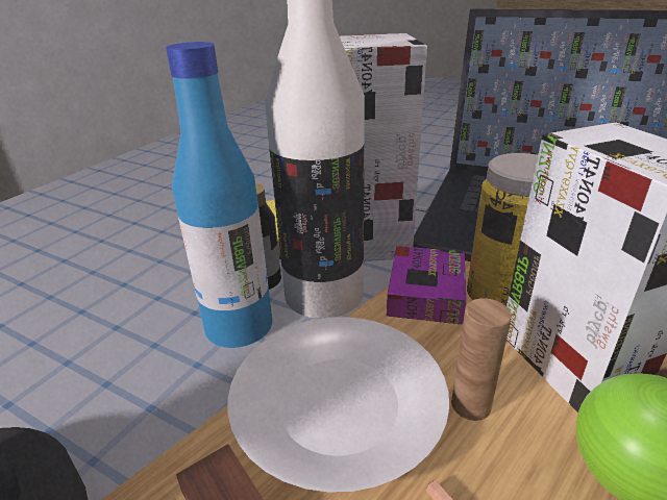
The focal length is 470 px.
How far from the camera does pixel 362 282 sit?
1.436 ft

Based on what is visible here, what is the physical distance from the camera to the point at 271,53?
2.627 m

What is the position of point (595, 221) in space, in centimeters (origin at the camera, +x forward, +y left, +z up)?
(28.2, -15.6, 1.7)

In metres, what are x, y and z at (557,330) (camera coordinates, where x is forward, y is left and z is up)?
(0.332, -0.157, -0.057)

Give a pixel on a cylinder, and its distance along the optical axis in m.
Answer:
[479,357], 0.296 m

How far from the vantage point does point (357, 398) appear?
0.342 meters

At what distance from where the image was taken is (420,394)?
0.333 m

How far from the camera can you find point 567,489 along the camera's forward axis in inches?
11.18

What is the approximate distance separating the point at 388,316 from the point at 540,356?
128mm

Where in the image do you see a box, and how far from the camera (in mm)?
(427, 285), 418 mm

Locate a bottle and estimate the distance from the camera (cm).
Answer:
[217, 205], 32.8 cm

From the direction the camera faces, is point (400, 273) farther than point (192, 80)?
Yes

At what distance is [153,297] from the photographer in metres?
0.459

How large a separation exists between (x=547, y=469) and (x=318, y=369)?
0.168 metres

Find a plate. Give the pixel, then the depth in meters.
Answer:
[338,404], 0.337 meters

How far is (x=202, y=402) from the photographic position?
348 millimetres

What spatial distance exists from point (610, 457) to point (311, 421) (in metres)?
0.179

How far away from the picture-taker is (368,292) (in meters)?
0.457

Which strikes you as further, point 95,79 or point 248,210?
point 95,79

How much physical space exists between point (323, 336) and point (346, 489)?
135mm

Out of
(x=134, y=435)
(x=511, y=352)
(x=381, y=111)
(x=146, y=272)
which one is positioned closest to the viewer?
(x=134, y=435)
